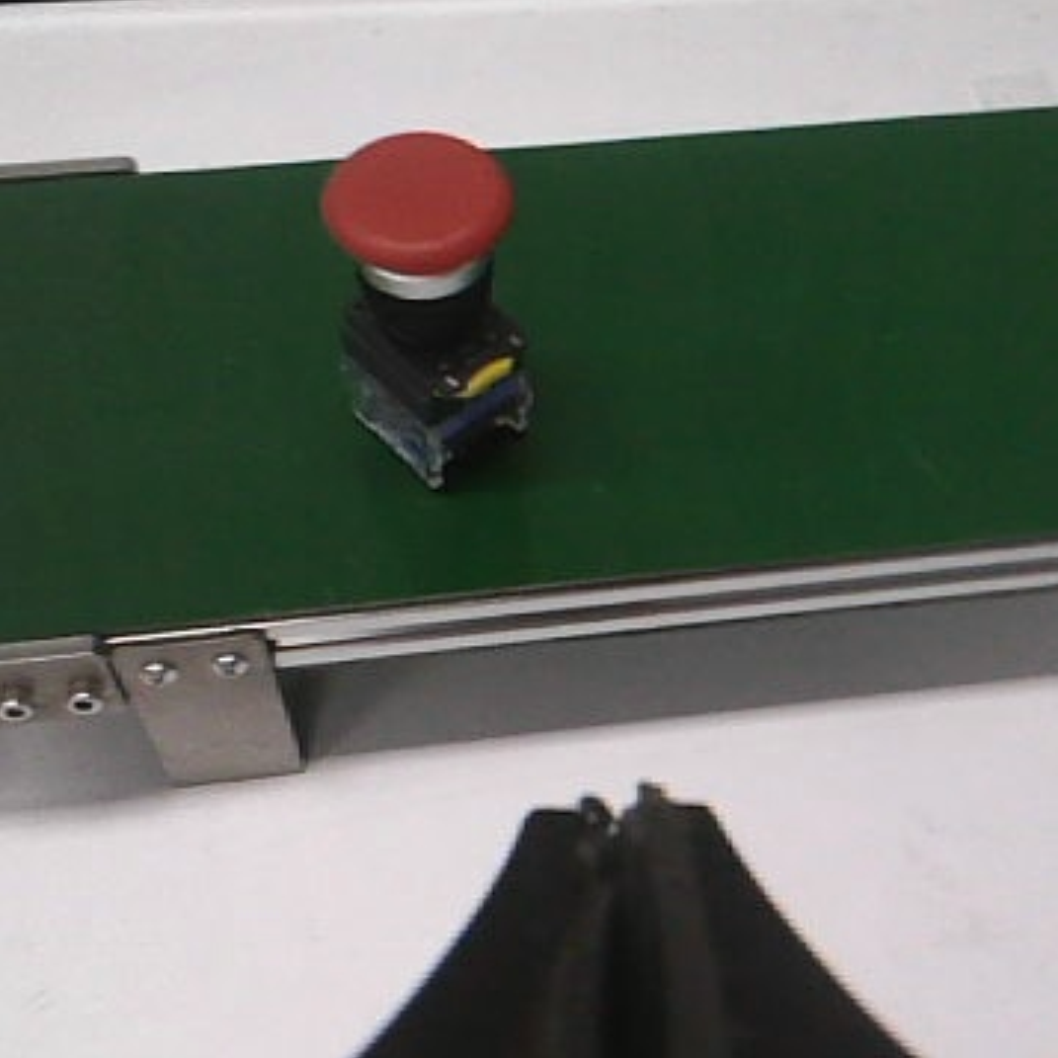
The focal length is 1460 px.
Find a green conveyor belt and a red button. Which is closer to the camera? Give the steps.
Green conveyor belt: at (1038, 324), depth ≈ 38.4 cm
Red button: at (419, 203), depth ≈ 30.0 cm
Comparison: 30.0 < 38.4
Closer: red button
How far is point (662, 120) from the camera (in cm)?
52.9
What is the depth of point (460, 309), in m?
0.31
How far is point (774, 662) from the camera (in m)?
0.41
